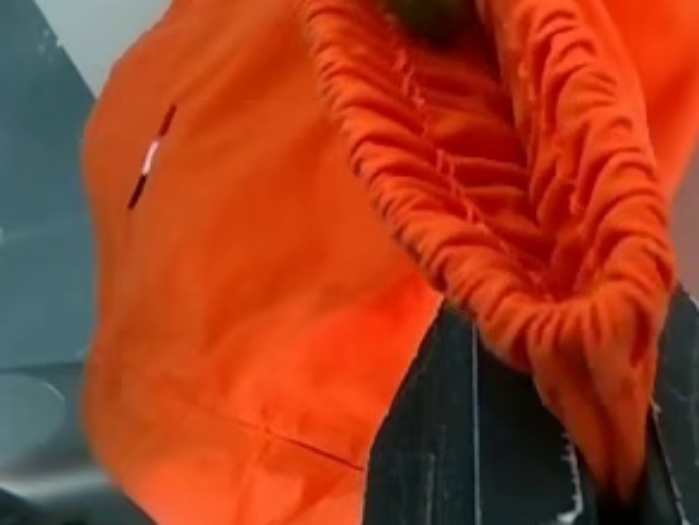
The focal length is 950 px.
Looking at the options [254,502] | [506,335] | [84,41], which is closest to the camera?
[506,335]

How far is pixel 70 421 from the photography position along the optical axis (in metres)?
0.494

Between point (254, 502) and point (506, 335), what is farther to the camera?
point (254, 502)

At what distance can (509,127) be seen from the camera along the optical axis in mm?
77

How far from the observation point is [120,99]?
30.6cm

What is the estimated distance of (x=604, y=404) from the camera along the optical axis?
2.47 inches

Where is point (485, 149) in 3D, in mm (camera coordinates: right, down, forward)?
(11, -9, 77)

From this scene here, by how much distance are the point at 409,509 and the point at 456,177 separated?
0.086 feet

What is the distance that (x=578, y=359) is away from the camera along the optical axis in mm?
63

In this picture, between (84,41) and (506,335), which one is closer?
(506,335)

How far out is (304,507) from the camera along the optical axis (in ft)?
0.591

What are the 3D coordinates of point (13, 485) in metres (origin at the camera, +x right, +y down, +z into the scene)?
(-0.153, 0.103, 0.467)

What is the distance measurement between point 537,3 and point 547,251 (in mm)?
21

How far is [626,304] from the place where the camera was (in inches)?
2.47

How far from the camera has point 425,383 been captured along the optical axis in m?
0.068

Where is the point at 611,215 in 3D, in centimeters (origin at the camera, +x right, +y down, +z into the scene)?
(1.9, -0.3, 6.6)

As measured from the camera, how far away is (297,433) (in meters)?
0.186

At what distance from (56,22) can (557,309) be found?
0.388 m

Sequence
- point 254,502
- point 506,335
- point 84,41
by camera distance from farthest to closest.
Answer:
point 84,41, point 254,502, point 506,335
